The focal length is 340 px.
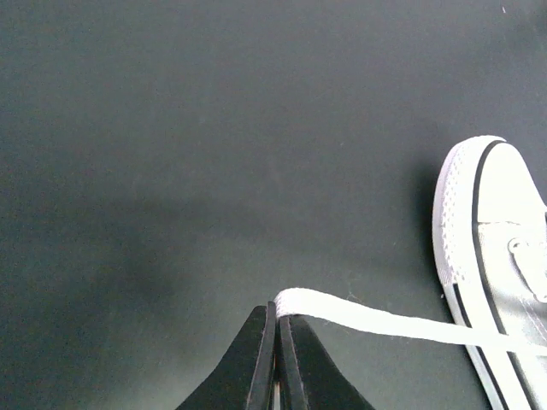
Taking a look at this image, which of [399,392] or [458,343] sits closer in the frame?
[399,392]

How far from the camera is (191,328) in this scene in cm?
13.0

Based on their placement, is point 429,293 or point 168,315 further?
point 429,293

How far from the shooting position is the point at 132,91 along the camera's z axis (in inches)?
5.50

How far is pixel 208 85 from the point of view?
160 millimetres

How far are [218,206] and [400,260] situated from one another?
0.389 feet

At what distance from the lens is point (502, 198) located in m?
0.215

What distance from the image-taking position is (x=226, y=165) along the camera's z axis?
155 millimetres

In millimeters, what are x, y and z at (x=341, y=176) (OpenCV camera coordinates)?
(38, -18, 192)

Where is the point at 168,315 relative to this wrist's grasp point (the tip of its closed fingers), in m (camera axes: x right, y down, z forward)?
(-0.041, 0.008, 0.032)

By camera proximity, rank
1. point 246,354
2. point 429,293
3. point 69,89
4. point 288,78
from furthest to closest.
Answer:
point 429,293 → point 288,78 → point 69,89 → point 246,354

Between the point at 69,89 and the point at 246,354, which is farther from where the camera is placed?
the point at 69,89

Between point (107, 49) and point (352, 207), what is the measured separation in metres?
0.142

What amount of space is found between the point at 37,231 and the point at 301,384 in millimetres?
104

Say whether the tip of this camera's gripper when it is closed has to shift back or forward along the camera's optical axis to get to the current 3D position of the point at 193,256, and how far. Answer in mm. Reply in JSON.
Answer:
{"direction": "forward", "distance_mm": 42}

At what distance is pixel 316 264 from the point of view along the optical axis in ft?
0.554

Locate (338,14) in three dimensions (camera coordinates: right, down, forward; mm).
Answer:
(43, -131, 227)

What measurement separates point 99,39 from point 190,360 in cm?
13.4

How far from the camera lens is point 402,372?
180 mm

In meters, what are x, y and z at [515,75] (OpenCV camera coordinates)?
(0.274, -0.150, 0.378)

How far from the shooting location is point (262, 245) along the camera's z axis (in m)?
0.155

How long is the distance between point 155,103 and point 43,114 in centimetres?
4.2

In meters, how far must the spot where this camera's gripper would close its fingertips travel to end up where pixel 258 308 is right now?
0.012

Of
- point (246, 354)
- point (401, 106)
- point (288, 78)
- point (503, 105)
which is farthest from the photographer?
point (503, 105)

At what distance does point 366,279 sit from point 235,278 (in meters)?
0.078

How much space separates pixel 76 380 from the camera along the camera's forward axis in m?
0.108

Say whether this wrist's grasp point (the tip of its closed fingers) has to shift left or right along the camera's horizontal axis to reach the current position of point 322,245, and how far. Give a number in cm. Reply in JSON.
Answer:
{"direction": "right", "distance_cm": 2.4}
